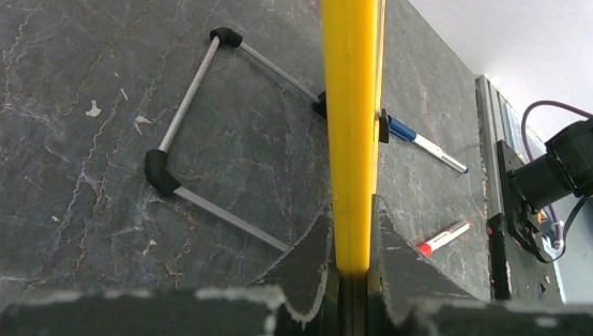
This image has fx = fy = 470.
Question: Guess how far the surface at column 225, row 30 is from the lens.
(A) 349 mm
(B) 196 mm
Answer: A

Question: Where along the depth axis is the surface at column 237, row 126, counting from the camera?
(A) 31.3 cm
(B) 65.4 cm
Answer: A

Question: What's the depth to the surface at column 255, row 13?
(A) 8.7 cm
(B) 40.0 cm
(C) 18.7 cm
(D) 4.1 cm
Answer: B

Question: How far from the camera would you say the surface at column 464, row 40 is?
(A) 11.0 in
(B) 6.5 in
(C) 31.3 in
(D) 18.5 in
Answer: C

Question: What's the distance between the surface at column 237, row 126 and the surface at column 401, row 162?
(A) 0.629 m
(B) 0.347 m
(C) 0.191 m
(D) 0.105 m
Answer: C

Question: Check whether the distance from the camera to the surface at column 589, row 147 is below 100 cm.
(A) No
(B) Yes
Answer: B

